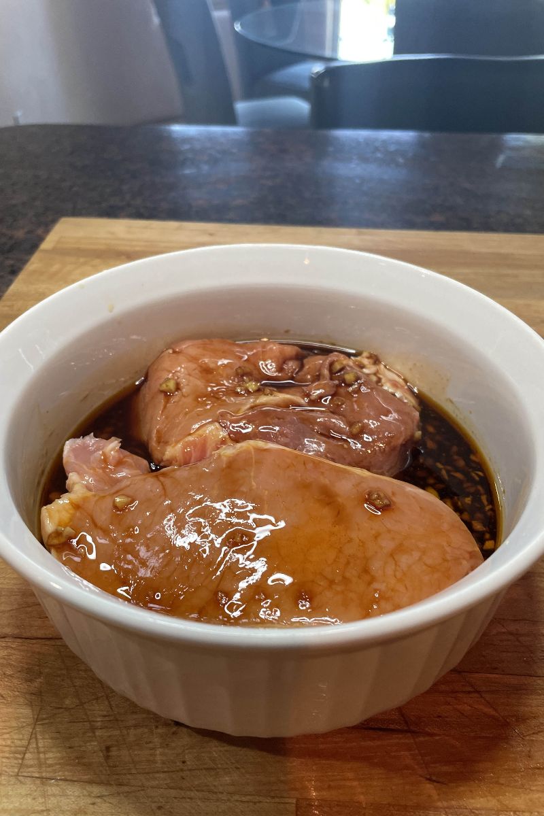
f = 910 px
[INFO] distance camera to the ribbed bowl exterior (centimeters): 33.6
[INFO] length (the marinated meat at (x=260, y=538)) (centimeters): 18.8
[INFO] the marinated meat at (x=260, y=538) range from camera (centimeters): 38.4
